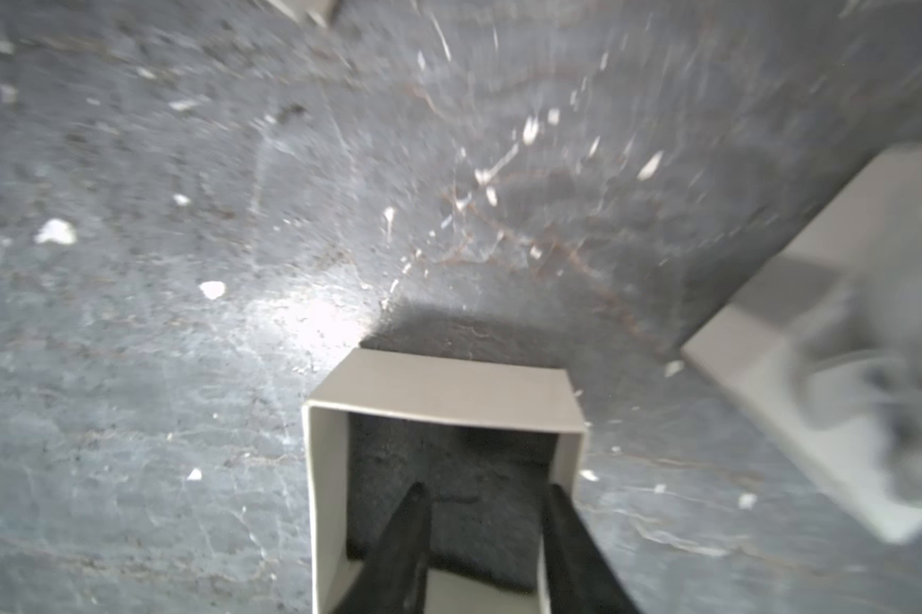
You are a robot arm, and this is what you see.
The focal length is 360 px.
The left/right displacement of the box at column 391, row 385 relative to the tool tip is 3.4 centimetres to the left.
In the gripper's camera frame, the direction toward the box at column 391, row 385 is up.
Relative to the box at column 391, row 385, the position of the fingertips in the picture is lower.
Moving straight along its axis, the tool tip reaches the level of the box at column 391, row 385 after 1.8 centimetres.
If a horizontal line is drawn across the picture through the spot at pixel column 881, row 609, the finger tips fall above it.
